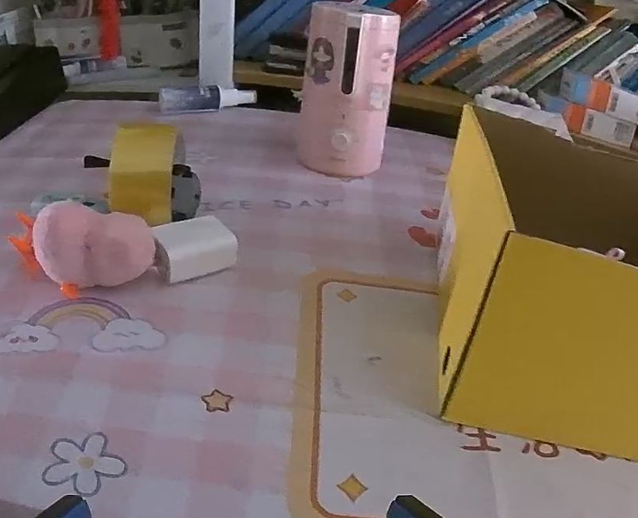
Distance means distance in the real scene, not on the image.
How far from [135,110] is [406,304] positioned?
0.457 m

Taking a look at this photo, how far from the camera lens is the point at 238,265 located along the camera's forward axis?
401 millimetres

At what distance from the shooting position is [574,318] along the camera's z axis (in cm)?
25.3

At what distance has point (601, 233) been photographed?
445mm

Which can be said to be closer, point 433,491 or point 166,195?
point 433,491

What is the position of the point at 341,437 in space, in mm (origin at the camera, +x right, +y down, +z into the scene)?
(12, 89, 282)

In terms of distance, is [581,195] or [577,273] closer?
[577,273]

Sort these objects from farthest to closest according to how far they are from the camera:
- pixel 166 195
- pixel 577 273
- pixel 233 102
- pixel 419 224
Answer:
1. pixel 233 102
2. pixel 419 224
3. pixel 166 195
4. pixel 577 273

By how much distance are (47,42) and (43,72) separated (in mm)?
186

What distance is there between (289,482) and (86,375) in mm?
127

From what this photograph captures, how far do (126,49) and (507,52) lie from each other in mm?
560

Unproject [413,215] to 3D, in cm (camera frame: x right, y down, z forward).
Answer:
(8.4, -4.0, 50.9)

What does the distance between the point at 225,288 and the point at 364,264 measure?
0.349 feet

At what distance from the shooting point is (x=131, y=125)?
38.8cm

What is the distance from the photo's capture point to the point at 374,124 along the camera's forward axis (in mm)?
541

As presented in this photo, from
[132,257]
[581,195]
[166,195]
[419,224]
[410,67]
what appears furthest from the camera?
[410,67]

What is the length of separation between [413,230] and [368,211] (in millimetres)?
45

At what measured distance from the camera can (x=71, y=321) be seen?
32.9 centimetres

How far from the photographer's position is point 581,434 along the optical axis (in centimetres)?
29.0

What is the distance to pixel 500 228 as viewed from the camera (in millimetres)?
252

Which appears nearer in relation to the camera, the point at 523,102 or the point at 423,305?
the point at 423,305

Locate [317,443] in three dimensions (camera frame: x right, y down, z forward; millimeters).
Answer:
(0, 90, 275)

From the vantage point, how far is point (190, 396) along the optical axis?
0.291 meters
